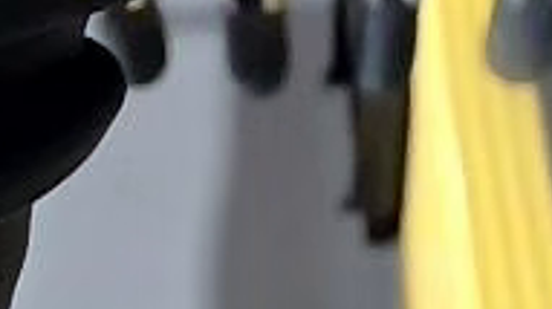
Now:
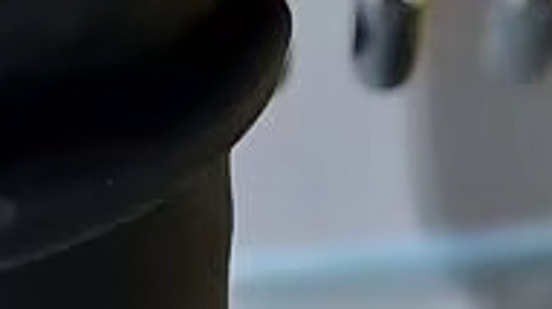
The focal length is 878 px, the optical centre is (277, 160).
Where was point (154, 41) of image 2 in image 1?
on the gripper
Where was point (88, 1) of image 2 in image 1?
on the gripper
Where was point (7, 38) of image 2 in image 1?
on the gripper
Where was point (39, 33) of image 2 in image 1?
on the gripper
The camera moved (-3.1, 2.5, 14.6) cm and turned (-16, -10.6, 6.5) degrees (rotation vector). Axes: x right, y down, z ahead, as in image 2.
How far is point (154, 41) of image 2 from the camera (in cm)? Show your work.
Match in image 1: it moves with the camera, so can't triangulate
Depth by eye ~ 7.2 cm
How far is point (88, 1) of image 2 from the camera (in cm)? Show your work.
Match in image 1: it moves with the camera, so can't triangulate
Depth by eye ~ 6.5 cm
